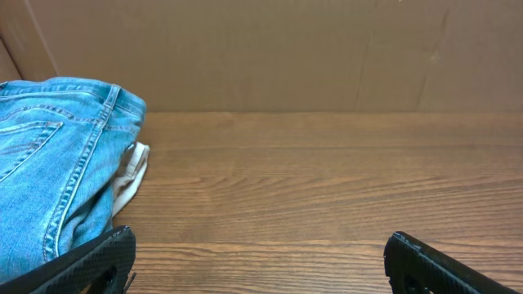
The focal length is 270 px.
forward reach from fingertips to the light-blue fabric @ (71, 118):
243 mm
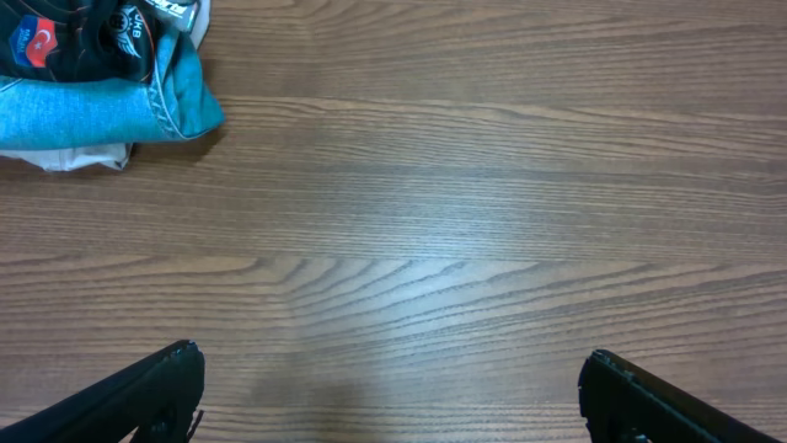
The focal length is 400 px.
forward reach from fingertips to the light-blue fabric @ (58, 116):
229 mm
